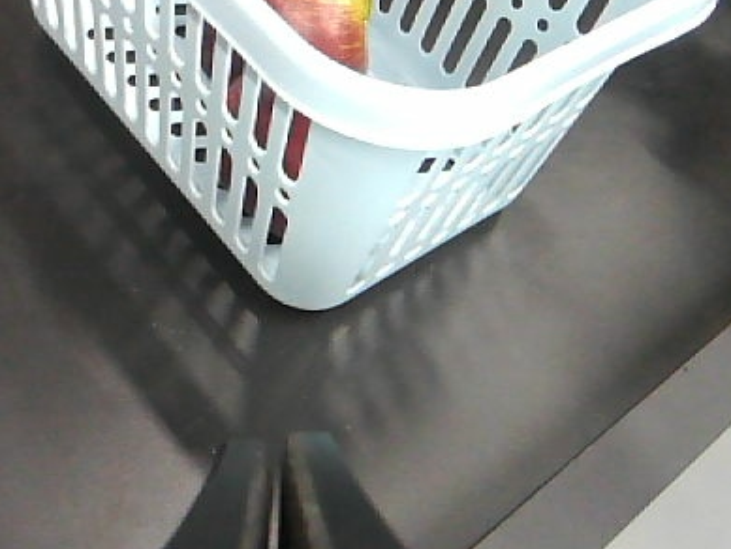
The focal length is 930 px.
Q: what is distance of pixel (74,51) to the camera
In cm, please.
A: The camera is 42.1 cm from pixel (74,51).
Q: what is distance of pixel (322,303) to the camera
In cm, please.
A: The camera is 38.1 cm from pixel (322,303).
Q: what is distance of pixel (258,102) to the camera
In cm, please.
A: The camera is 32.1 cm from pixel (258,102).
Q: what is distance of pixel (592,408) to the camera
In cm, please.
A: The camera is 40.3 cm from pixel (592,408).
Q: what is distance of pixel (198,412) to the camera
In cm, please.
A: The camera is 35.3 cm from pixel (198,412).
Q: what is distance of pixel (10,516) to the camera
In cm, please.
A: The camera is 31.1 cm from pixel (10,516).
